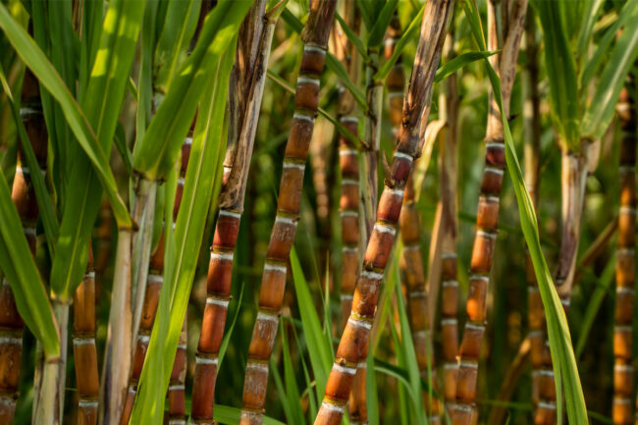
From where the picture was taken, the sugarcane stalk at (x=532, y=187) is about 192 cm away.
